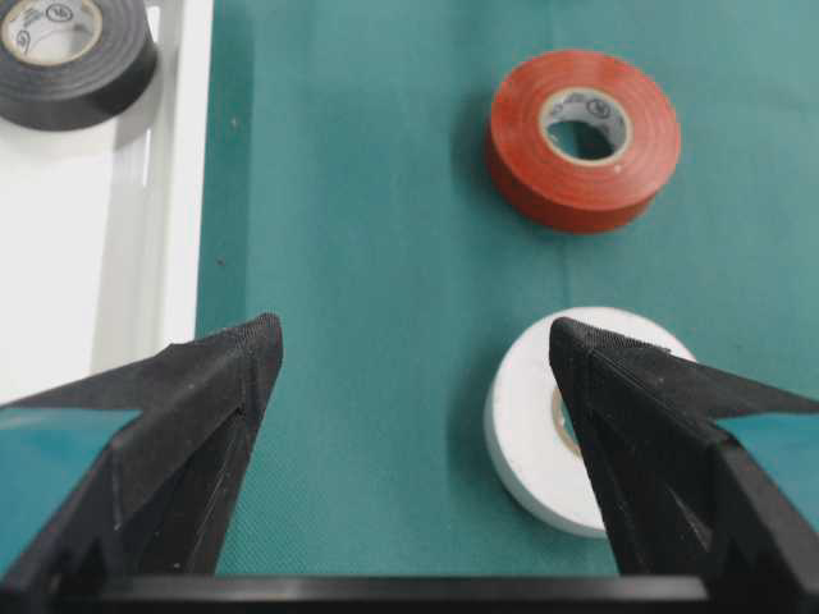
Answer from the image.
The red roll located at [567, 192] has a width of 7.2 centimeters.
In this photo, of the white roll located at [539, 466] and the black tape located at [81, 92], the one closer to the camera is the white roll.
